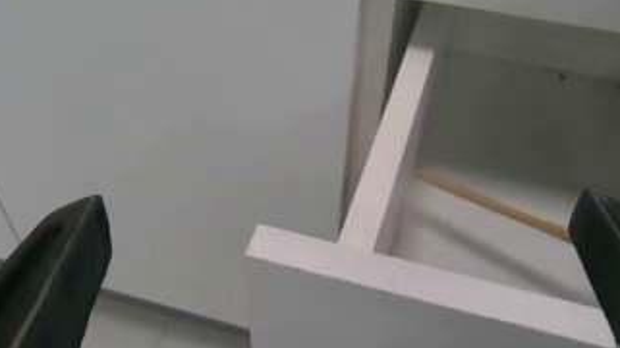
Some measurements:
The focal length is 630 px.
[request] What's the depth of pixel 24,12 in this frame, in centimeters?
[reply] About 48.1cm.
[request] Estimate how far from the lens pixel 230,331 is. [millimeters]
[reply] About 815mm.
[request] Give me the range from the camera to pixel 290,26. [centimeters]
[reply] About 42.7cm.
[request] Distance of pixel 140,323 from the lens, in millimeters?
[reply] About 824mm.
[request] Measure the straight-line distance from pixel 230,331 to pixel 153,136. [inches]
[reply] About 14.5in.
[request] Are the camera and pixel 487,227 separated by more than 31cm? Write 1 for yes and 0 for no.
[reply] 1
